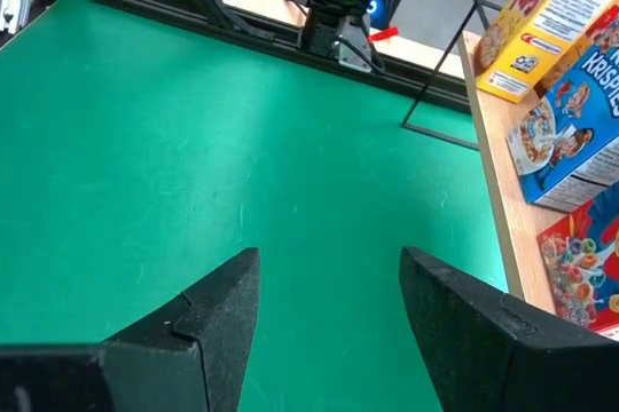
> Lateral shift needed to align the end effector with the red box at x=608, y=245? A rough figure will do.
151 mm right
> Is the separation between the blue cereal box at x=595, y=129 and the tool tip below 86 mm?
No
> How distant is the shelf board at x=524, y=219 from the gripper fingertips? A rough figure will do.
204 mm
